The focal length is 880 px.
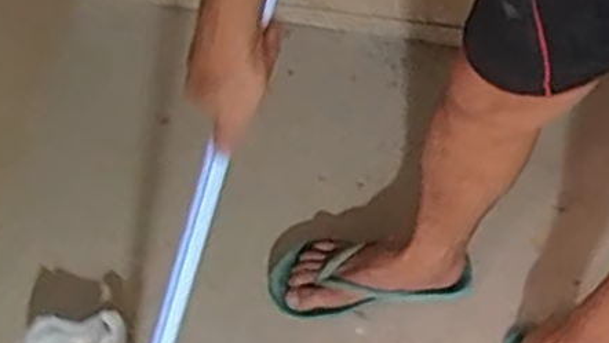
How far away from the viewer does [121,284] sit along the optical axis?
114.0cm

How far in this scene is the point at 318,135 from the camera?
1325 millimetres

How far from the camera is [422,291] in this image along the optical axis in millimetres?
1092

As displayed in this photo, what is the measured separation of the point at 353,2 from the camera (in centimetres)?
132.0

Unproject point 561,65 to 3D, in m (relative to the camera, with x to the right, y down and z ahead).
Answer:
(0.193, -0.080, 0.658)

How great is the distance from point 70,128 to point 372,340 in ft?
1.608

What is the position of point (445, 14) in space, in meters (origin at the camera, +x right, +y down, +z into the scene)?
(0.201, -0.224, 1.251)

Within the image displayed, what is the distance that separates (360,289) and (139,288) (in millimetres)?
274

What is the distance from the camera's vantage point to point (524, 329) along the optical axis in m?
1.115

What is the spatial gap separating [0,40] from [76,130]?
17.0cm

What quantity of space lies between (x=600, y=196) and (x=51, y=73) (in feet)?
2.510

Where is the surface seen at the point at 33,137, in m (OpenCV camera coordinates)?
(-0.345, -0.044, 1.134)

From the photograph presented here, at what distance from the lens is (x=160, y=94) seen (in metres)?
1.366

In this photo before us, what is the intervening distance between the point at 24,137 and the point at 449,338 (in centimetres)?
59.1

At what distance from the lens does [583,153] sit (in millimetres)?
1270

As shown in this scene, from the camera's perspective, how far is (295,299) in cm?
109.1

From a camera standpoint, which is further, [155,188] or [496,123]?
[155,188]

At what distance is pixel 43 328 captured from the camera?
3.347 ft

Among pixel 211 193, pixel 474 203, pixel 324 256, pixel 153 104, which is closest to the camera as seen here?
pixel 211 193

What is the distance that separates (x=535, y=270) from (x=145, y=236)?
1.696 ft

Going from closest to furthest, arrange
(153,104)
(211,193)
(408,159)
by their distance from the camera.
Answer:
(211,193) < (408,159) < (153,104)

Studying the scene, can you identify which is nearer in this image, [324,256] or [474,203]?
[474,203]
